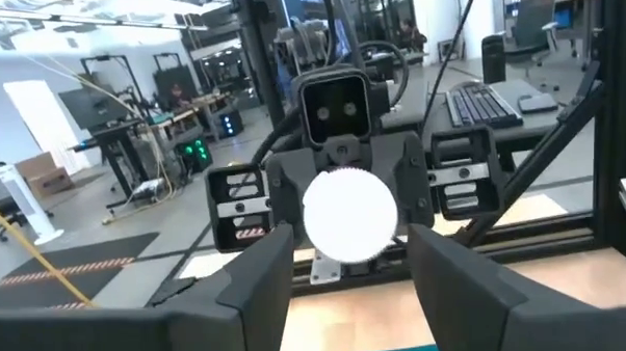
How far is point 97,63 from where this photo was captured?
180.11 inches

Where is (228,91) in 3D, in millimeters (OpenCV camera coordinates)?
(-1305, -1291, 5253)

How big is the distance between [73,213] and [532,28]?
20.565ft

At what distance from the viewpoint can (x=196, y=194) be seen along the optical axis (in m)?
3.987

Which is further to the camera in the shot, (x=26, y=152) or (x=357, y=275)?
(x=26, y=152)

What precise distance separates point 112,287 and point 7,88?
3.695 meters

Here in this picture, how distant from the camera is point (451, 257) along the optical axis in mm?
79

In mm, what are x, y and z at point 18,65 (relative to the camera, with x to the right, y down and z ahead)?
(-3841, -1429, 4480)

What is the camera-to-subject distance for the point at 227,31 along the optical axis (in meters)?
5.132

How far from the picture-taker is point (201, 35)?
16.678ft

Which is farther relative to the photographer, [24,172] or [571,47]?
[571,47]

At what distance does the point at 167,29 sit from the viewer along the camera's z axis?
4.970m

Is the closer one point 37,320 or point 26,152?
point 37,320

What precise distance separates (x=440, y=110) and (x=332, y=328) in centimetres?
77.2

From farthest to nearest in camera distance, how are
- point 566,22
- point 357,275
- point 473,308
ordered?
point 566,22
point 357,275
point 473,308

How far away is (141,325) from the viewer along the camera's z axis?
0.035 m

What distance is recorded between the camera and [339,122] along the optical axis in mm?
231

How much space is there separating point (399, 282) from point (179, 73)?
520.6cm

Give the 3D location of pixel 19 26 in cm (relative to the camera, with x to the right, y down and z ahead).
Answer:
(-381.5, -193.8, 448.4)

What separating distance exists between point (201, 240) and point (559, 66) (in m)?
5.241

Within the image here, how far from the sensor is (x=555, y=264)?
45.5 centimetres

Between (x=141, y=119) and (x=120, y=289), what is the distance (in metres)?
2.317

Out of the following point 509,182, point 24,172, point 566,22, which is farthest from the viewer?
point 566,22
